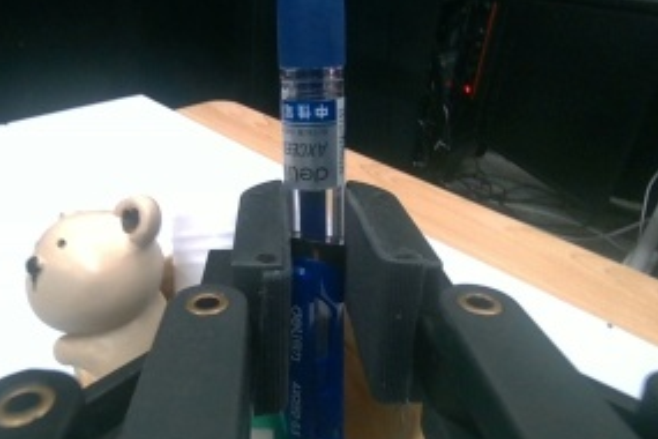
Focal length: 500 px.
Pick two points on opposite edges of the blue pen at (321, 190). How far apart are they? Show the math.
Actual span ≈ 1.1 cm
Endpoints: (285, 190), (342, 190)
Span in pixels = 342 - 285 = 57 px
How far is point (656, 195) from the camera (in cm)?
139.2
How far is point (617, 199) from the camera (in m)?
1.480
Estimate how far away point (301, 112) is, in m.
0.088
